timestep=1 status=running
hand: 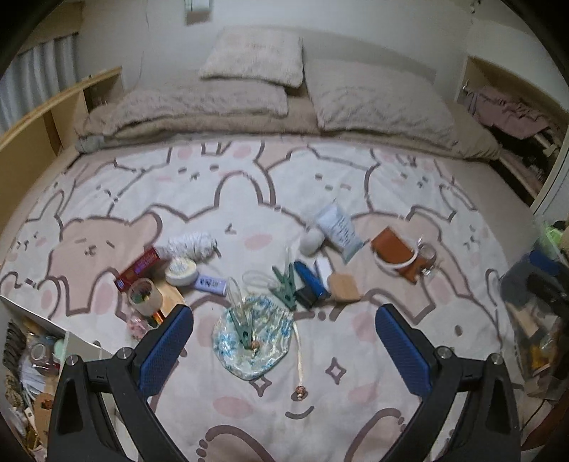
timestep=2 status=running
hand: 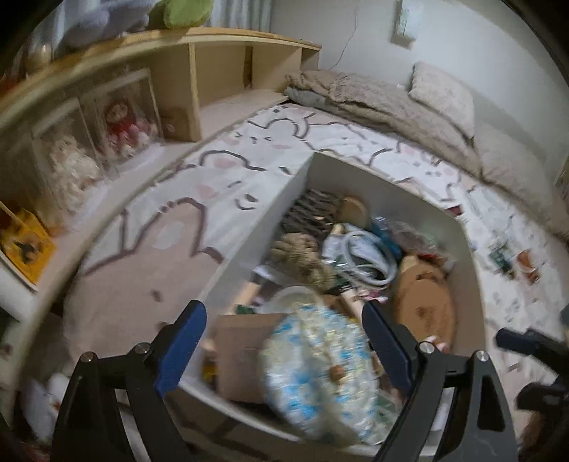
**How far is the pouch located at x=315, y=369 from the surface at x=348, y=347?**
approx. 0.027 m

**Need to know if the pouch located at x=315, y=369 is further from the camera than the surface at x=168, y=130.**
no

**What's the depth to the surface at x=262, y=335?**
approx. 0.157 m

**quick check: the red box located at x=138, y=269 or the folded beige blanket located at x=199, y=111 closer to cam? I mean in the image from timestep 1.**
the red box

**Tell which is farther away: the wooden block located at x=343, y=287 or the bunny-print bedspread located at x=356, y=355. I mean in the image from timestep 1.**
the wooden block

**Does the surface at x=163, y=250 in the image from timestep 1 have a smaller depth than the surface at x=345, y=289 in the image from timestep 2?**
no

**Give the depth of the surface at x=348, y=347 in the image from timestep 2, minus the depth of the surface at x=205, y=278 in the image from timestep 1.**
-0.176 m

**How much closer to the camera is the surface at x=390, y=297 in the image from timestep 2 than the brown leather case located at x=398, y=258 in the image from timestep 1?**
0.115 m

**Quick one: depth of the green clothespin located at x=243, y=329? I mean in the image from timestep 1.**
approx. 0.262 m

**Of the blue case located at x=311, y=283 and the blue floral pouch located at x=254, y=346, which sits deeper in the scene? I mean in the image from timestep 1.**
the blue case

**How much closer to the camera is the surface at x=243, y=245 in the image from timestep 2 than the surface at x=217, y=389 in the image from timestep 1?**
0.051 m

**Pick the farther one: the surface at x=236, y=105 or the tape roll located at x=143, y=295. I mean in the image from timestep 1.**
the surface at x=236, y=105

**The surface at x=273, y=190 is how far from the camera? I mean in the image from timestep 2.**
approx. 0.389 m

